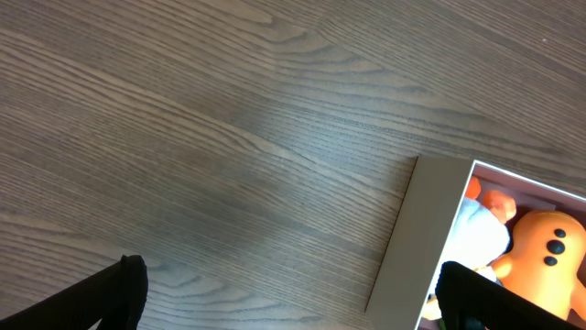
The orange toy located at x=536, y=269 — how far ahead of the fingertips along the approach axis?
15.3 cm.
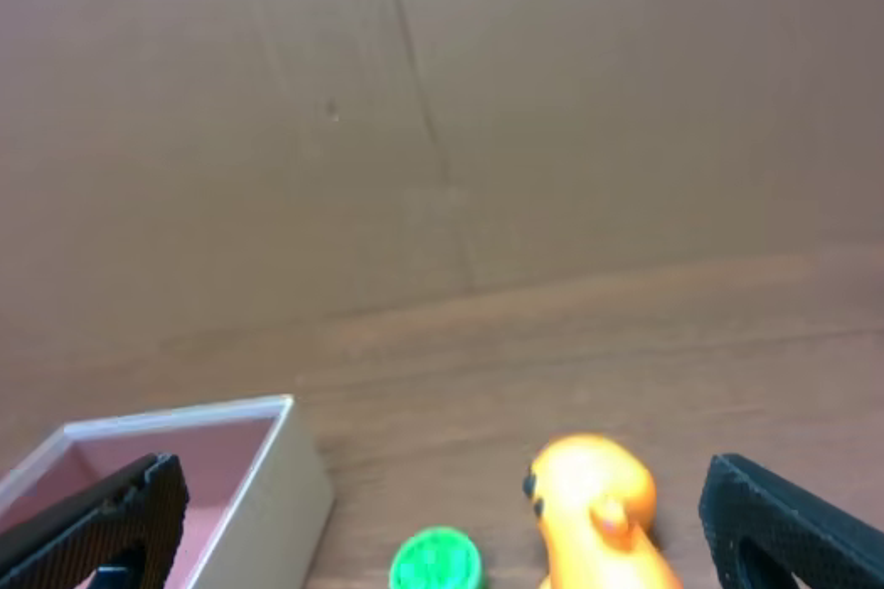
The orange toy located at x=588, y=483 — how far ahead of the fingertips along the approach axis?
14.7 cm.
